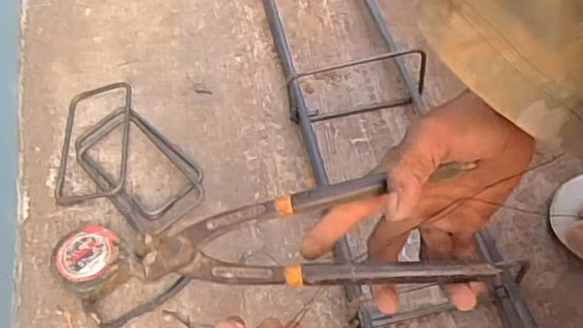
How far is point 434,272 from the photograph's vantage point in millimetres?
336

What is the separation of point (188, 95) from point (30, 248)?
243 millimetres

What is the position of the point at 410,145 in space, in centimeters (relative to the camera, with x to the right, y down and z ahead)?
(7.0, -1.1, 33.6)

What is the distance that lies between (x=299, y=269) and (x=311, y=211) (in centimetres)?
3.7

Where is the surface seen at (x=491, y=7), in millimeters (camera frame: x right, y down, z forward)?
(84, -65, 238)

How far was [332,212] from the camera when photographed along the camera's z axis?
36.0 centimetres

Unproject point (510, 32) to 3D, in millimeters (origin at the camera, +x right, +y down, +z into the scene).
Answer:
(92, -55, 241)

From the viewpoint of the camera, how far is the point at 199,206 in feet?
1.952

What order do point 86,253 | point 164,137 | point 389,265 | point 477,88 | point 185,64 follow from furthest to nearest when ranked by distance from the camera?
1. point 185,64
2. point 164,137
3. point 86,253
4. point 389,265
5. point 477,88

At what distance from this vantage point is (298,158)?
625 mm

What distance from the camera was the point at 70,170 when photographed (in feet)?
2.083

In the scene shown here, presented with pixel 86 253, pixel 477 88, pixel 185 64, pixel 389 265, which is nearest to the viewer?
pixel 477 88

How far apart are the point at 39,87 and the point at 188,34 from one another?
0.195 metres

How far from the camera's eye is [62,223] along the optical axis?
0.596 m

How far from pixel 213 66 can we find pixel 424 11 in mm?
479

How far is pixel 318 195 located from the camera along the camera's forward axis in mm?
355

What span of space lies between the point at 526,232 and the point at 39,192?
50.7cm

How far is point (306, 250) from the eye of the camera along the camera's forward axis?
362 millimetres

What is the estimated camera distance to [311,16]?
0.752m

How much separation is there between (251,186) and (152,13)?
309 millimetres

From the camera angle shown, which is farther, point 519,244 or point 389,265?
point 519,244

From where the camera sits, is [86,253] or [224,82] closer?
[86,253]

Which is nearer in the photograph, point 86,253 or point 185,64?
point 86,253
